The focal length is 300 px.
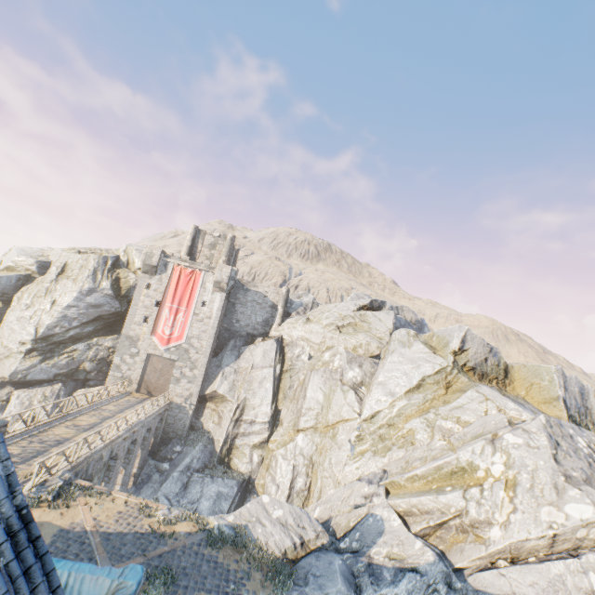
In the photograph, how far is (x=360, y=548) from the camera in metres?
11.8

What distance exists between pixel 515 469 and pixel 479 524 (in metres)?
2.68

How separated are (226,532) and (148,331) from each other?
23.0 m

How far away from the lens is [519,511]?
35.2ft

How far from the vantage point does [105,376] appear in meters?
31.0

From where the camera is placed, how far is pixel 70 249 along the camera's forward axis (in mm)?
35562

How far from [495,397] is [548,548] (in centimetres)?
911

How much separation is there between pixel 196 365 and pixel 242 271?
144ft

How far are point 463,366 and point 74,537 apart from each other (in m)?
23.1

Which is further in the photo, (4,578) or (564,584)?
(564,584)

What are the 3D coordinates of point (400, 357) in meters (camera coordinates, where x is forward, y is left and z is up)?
(23.41, -8.08, -4.72)

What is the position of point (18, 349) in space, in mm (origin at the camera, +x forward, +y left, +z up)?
(28422, 26690, -4929)

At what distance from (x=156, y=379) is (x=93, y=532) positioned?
2064 cm

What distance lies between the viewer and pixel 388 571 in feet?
34.0

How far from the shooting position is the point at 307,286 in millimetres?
68875

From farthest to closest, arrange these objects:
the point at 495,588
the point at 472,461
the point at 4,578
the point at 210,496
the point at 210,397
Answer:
the point at 210,397 → the point at 210,496 → the point at 472,461 → the point at 495,588 → the point at 4,578

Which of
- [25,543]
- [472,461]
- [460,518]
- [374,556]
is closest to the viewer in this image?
[25,543]

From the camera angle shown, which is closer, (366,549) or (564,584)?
(564,584)

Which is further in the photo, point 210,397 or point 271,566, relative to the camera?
point 210,397

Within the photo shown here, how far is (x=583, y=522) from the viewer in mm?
9766

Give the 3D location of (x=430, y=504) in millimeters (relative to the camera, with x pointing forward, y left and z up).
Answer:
(12555, -5630, -8729)

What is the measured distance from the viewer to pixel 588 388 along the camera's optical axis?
22234 millimetres

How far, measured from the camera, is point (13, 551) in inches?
121
